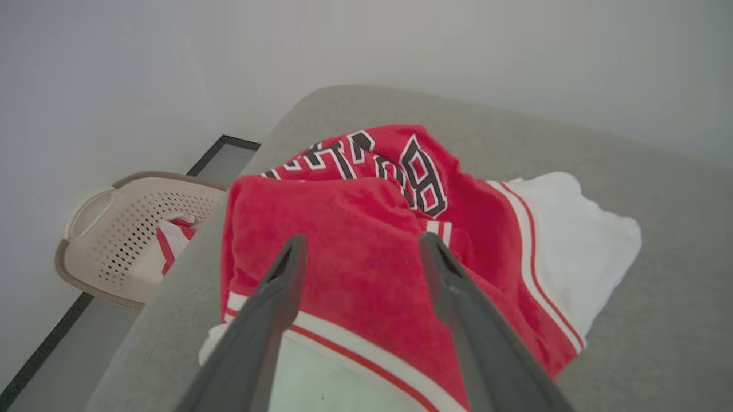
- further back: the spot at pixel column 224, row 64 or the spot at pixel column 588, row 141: the spot at pixel column 224, row 64
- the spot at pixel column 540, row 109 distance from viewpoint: 47 centimeters
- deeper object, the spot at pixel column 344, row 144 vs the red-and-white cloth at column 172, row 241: the red-and-white cloth at column 172, row 241
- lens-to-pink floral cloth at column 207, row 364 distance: not visible
